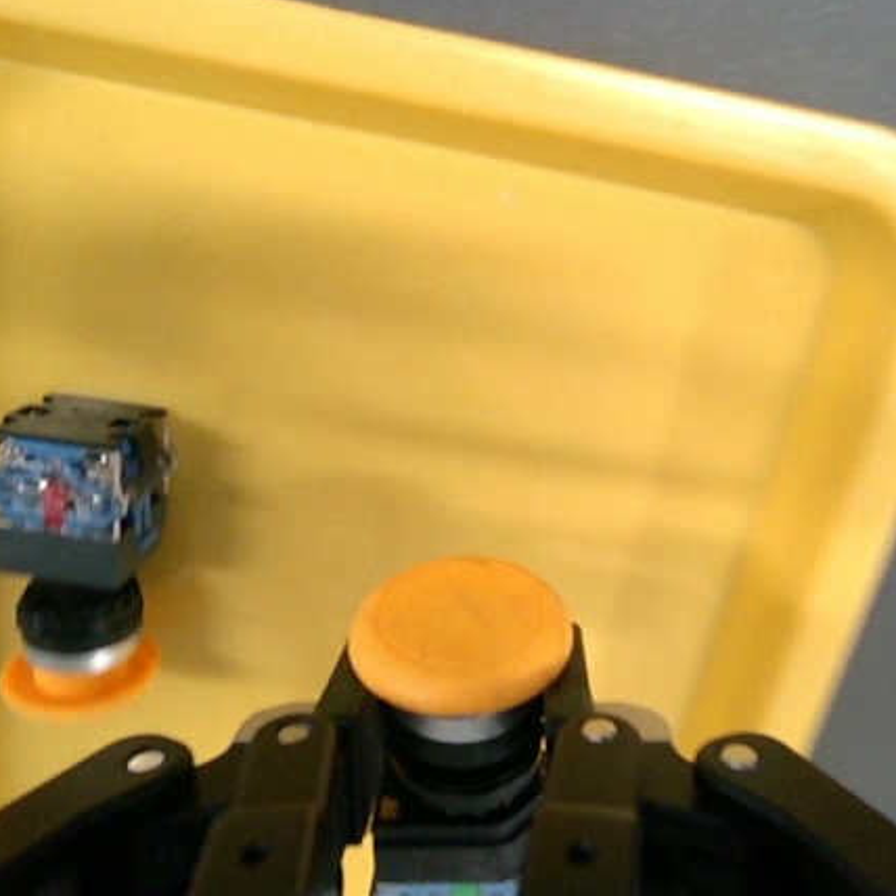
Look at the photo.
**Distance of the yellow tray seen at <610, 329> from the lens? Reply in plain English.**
About 207 millimeters from the camera.

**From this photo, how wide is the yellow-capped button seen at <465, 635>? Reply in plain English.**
I'd estimate 37 millimeters.

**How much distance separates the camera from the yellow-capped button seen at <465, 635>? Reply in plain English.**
Somewhere near 134 millimeters.

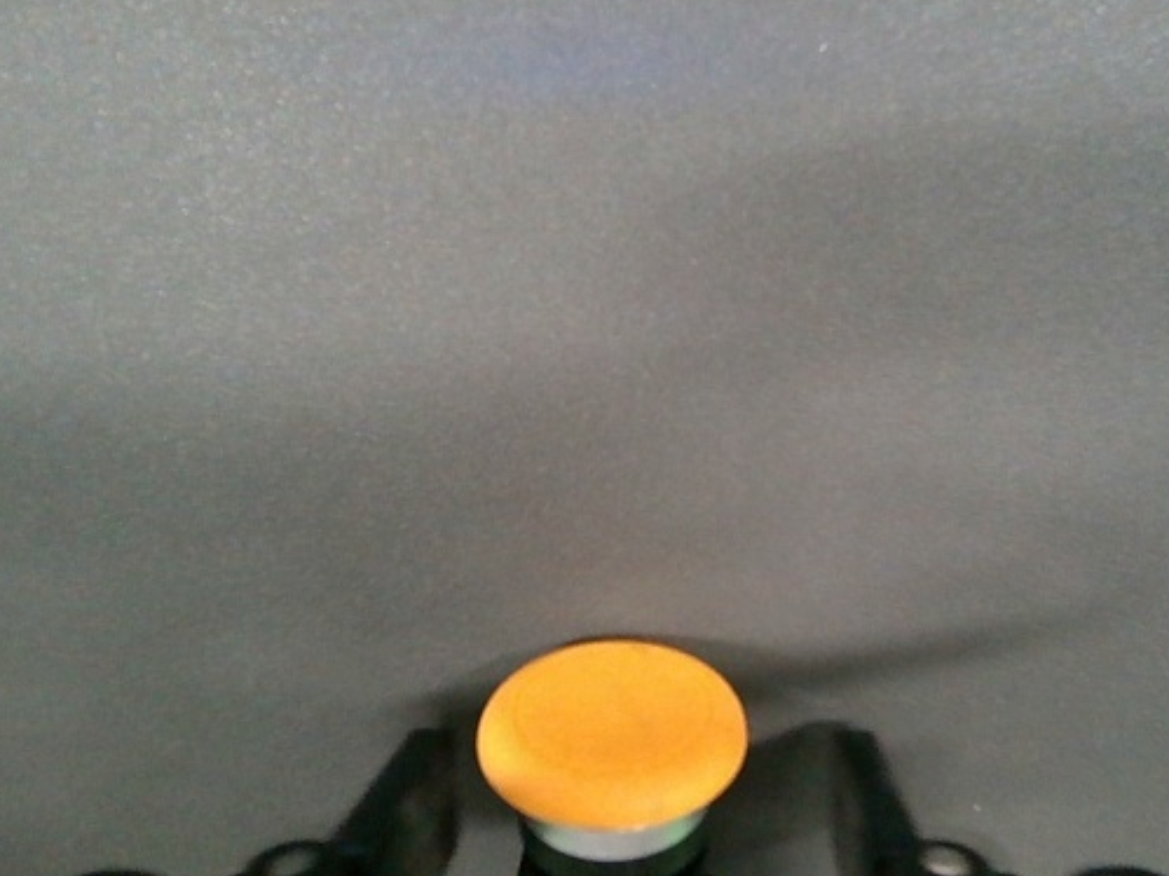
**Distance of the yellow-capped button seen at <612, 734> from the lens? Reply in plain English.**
About 130 millimeters from the camera.

